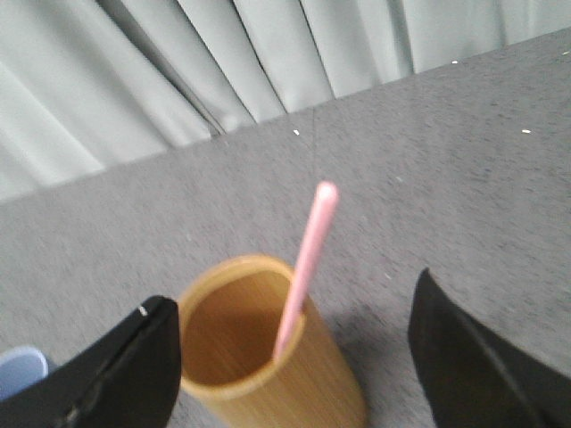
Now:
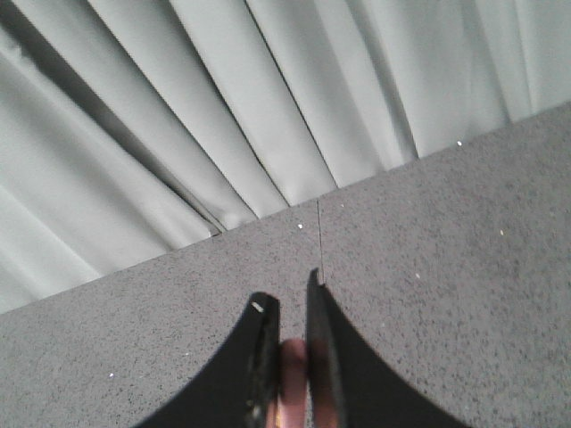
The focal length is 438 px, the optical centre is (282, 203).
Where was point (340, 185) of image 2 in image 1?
[337, 95]
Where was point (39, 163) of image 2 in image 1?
[44, 49]
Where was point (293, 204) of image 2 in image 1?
[290, 111]
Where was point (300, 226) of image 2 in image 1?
[295, 131]
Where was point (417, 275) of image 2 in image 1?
[399, 178]
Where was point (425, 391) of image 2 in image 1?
[396, 271]
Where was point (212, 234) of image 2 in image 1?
[211, 135]
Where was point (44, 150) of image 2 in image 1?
[49, 36]
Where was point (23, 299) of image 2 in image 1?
[29, 184]
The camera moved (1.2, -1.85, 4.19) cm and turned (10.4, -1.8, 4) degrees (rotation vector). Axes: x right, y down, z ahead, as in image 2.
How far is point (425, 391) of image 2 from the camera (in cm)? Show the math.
Same point in image 1: (396, 271)
Lens distortion: small
With the camera's turn undone = (396, 271) rotated by (-10.4, 1.8, -4) degrees = (424, 347)
Shift in y = 347 - 391 = -44 px
Pixels from centre = 347 - 203 = 144 px
Depth = (focal length * move down - pixels from centre * move ahead) / shift = (438 * (-1.85) - 144 * 4.19) / (-44) = (-810.3 - 603.36) / (-44) = -1413.66 / (-44) = 32.1 cm
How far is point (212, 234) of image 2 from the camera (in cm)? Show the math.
Same point in image 1: (211, 135)
Lens distortion: small
With the camera's turn undone = (211, 135) rotated by (-10.4, 1.8, -4) degrees = (224, 220)
Shift in y = 220 - 234 = -14 px
Pixels from centre = 220 - 203 = 17 px
Depth = (focal length * move down - pixels from centre * move ahead) / shift = (438 * (-1.85) - 17 * 4.19) / (-14) = (-810.3 - 71.23) / (-14) = -881.53 / (-14) = 63.0 cm
